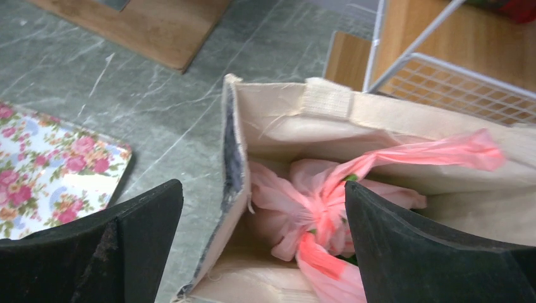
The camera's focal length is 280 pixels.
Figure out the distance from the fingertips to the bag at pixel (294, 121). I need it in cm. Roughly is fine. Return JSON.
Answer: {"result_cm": 9}
